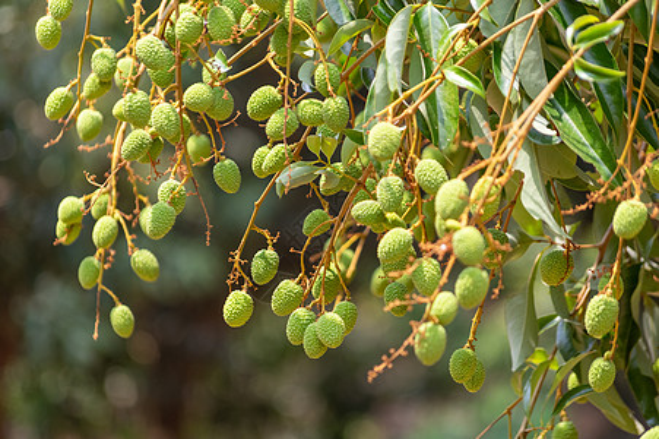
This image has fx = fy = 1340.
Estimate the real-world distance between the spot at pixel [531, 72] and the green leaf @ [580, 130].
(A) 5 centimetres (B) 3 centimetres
A
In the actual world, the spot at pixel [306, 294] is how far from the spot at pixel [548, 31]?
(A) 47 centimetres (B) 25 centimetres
B
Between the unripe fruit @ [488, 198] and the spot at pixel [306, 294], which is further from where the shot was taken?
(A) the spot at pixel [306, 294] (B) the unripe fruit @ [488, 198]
A
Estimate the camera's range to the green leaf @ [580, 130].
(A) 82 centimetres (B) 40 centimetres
A
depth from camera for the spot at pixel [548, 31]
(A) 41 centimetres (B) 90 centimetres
B
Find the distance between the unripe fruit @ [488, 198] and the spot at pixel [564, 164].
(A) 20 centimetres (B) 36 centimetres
A
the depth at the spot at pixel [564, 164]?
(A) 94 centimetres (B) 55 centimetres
A
